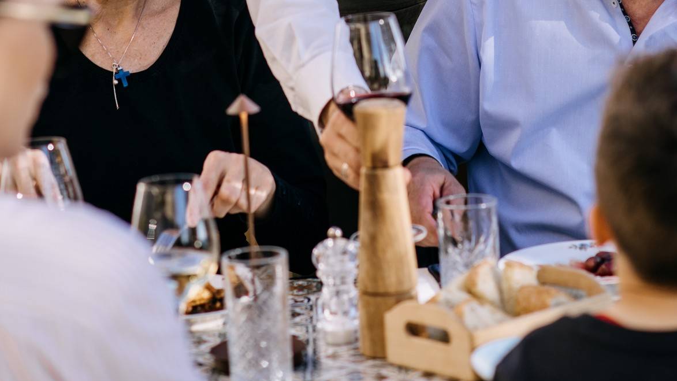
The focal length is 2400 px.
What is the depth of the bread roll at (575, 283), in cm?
234.4
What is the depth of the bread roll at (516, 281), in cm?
234.0
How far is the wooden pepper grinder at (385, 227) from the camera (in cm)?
233.0
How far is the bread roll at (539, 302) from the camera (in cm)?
231.5
